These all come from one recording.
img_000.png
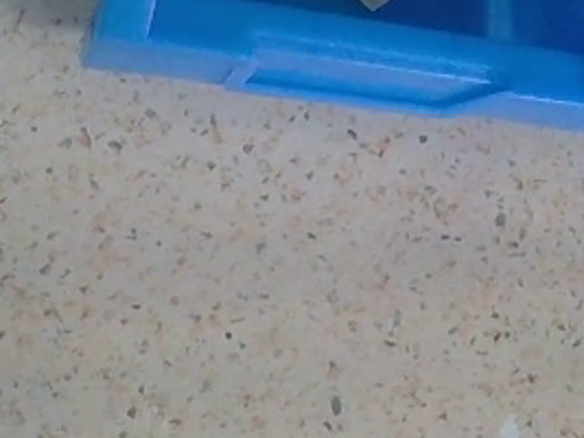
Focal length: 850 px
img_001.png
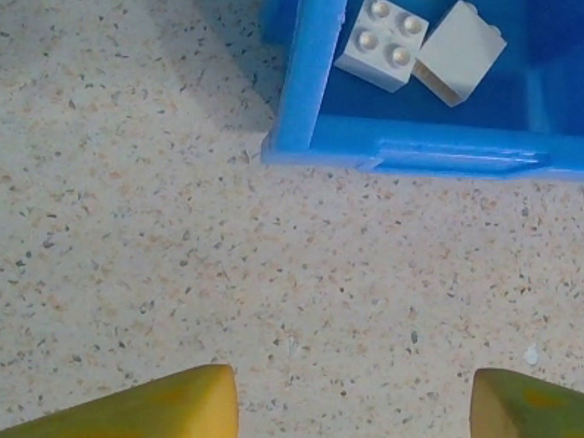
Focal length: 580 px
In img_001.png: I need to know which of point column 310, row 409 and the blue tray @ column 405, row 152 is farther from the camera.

Point column 310, row 409.

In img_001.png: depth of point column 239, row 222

25.4 centimeters.

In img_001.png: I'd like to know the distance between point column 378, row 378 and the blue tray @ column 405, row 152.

10.8 centimeters.

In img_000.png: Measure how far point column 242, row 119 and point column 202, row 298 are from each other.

5.7 centimeters.

